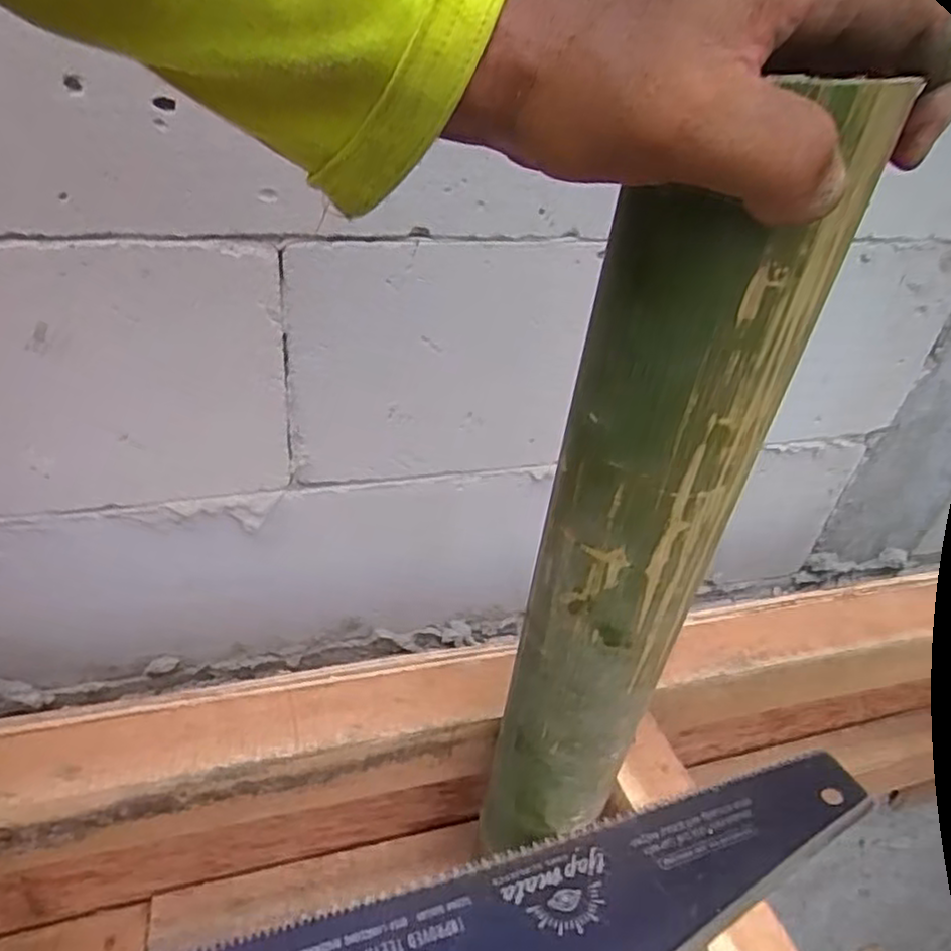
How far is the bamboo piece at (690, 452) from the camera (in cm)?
30.2
